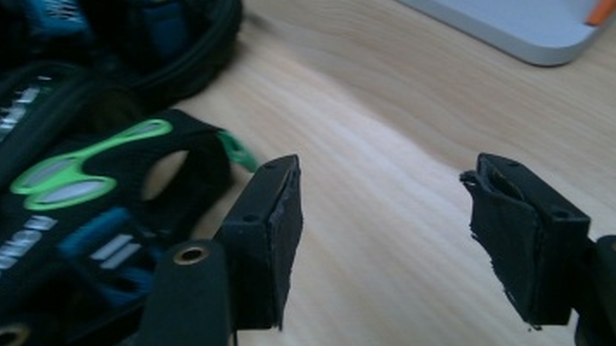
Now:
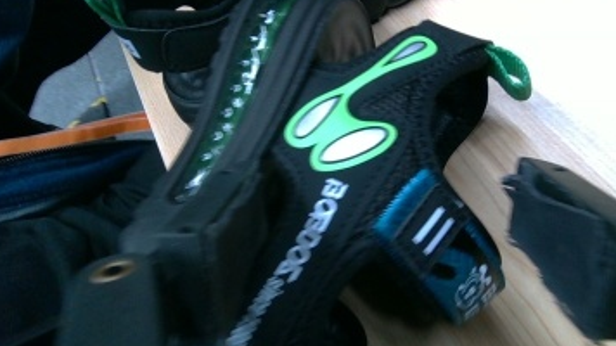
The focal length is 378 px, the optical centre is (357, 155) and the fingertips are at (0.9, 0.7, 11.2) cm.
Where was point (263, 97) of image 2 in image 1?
[2, 157]
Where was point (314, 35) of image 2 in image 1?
[68, 113]
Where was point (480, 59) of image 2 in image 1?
[207, 140]
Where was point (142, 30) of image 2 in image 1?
out of view
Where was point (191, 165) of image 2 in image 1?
out of view
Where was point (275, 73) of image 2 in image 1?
[21, 139]
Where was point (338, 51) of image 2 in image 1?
[99, 125]
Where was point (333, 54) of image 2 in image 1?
[91, 127]
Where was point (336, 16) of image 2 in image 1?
[98, 100]
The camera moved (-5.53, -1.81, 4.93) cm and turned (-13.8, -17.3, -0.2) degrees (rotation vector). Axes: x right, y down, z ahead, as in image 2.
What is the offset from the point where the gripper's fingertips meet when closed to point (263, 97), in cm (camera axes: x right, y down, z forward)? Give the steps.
Same point in image 1: (2, 157)
Lens distortion: small
With the camera's turn undone = (2, 157) rotated by (13.8, 17.3, 0.2) degrees = (168, 71)
Parallax in x = 168 - 263 = -95 px
Pixels from centre = 168 - 357 = -189 px
Depth = (focal length · move right - pixels from centre · move ahead) / parallax = (378 · (-5.53) - (-189) · 4.93) / (-95) = (-2090.34 - (-931.77)) / (-95) = -1158.57 / (-95) = 12.2 cm
Right of the camera = (x - centre x) · depth / focal length = (263 - 357) · 12.2 / 378 = -3.0 cm
Down from the camera = (y - centre y) · depth / focal length = (97 - 155) · 12.2 / 378 = -1.9 cm
Offset = (right, down, depth) - fingertips = (-3.0, -1.9, 12.2) - (0.9, 0.7, 11.2) = (-3.9, -2.6, 1.0) cm
Is that point where the fingertips would close? no
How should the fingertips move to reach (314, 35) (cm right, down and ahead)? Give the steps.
Same point in image 1: (68, 113)
Lens distortion: small
With the camera's turn undone = (68, 113) rotated by (13.8, 17.3, 0.2) degrees = (210, 30)
Parallax in x = 210 - 314 = -104 px
Pixels from centre = 210 - 357 = -147 px
Depth = (focal length · move right - pixels from centre · move ahead) / parallax = (378 · (-5.53) - (-147) · 4.93) / (-104) = (-2090.34 - (-724.71)) / (-104) = -1365.63 / (-104) = 13.1 cm
Right of the camera = (x - centre x) · depth / focal length = (314 - 357) · 13.1 / 378 = -1.5 cm
Down from the camera = (y - centre y) · depth / focal length = (35 - 155) · 13.1 / 378 = -4.2 cm
Offset = (right, down, depth) - fingertips = (-1.5, -4.2, 13.1) - (0.9, 0.7, 11.2) = (-2.4, -4.9, 1.9) cm
Is that point where the fingertips would close? no
